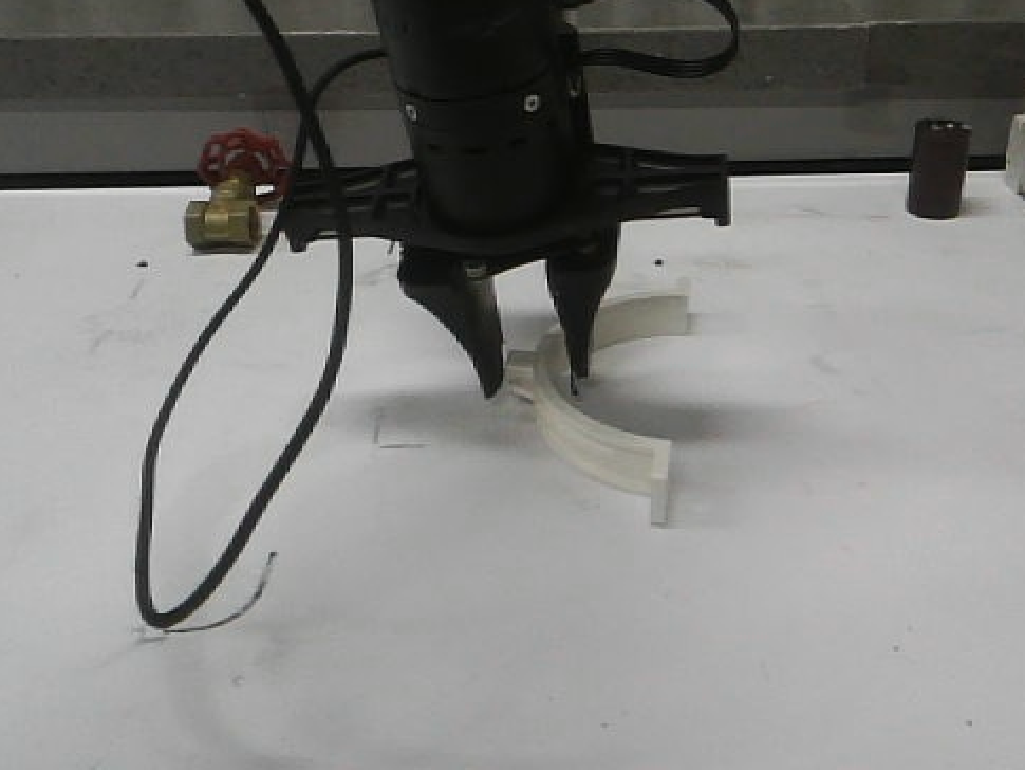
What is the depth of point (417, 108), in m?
0.329
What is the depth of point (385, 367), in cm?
46.0
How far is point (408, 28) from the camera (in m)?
0.309
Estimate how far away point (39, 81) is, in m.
0.625
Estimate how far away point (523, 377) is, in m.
0.420
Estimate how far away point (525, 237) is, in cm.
35.3
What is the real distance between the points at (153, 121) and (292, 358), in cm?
27.0
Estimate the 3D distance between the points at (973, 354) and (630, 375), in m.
0.154
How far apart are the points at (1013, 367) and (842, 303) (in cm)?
8.5
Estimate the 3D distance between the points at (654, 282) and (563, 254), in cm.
17.3
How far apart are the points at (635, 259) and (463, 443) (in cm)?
18.7
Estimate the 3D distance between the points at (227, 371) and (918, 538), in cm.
29.5
